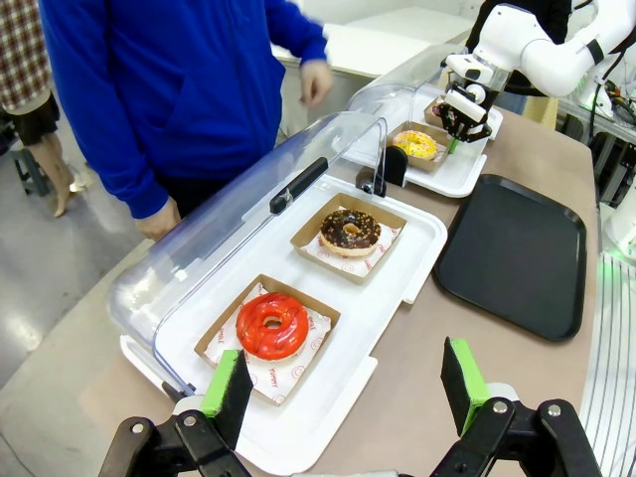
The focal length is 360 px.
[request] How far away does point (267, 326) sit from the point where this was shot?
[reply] 45.1 cm
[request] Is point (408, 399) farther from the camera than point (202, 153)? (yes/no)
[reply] no
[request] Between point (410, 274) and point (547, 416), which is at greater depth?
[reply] point (410, 274)
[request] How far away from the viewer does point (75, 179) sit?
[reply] 223.9 cm
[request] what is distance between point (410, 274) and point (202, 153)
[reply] 39.2 cm
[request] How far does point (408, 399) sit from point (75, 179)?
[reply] 274.3 cm
